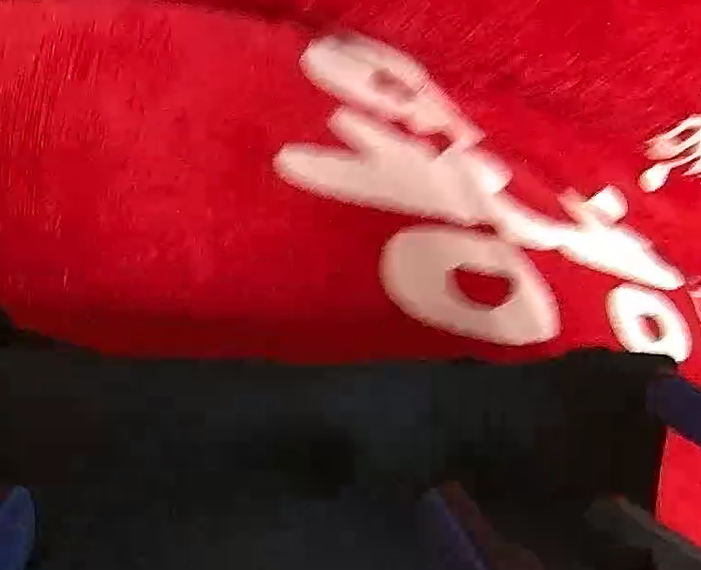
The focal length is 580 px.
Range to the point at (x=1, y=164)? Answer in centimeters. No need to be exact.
19
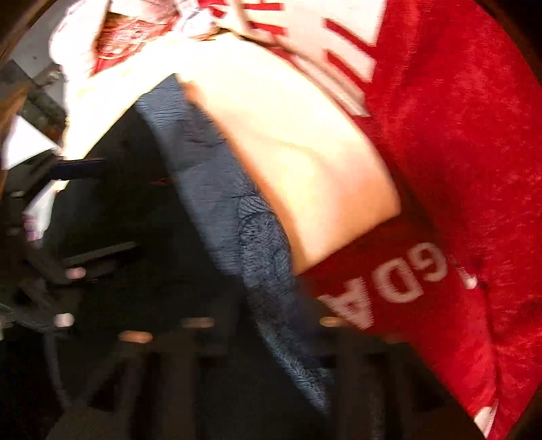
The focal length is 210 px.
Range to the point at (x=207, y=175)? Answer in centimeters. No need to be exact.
13
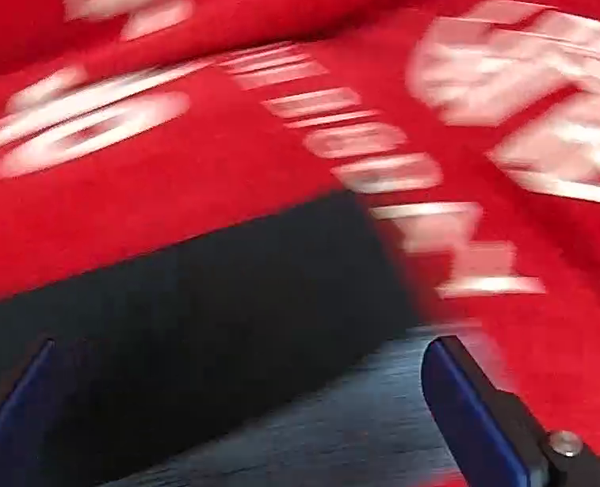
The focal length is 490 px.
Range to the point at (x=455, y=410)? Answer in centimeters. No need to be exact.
10
